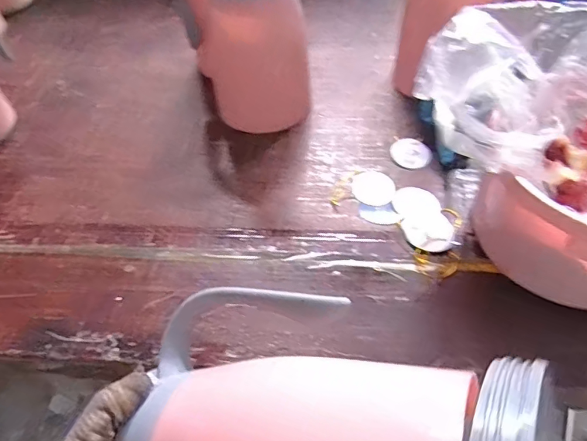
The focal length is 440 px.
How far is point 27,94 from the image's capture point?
29.51 inches

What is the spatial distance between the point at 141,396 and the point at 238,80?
43.6 cm

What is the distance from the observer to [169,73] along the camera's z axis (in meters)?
0.743

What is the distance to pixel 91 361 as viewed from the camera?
439 millimetres

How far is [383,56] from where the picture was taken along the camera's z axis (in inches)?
29.98

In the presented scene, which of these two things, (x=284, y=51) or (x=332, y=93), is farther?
(x=332, y=93)

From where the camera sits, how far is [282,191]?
1.846 feet

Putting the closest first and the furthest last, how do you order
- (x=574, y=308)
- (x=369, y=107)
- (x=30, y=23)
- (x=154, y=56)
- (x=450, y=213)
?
(x=574, y=308)
(x=450, y=213)
(x=369, y=107)
(x=154, y=56)
(x=30, y=23)

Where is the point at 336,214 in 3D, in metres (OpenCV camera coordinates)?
(0.052, -0.007, 0.538)

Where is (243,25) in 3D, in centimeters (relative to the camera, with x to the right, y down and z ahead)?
(-6.2, -24.4, 55.5)

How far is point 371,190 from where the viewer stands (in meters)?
0.556

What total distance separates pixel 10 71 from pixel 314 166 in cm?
58.1

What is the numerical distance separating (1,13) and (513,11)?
930 millimetres

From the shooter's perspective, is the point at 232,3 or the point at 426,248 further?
the point at 232,3

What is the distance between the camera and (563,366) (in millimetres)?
402

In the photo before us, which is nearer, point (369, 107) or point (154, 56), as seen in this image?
point (369, 107)

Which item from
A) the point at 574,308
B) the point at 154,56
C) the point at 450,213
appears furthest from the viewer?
the point at 154,56

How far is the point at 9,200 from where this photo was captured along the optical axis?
0.579 metres

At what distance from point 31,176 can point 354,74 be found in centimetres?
50.2

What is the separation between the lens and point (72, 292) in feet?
1.606

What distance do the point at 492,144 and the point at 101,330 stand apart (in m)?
0.411

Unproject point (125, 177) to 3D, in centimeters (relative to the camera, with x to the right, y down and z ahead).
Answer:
(-22.9, -5.8, 60.3)

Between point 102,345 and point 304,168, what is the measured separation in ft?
1.031
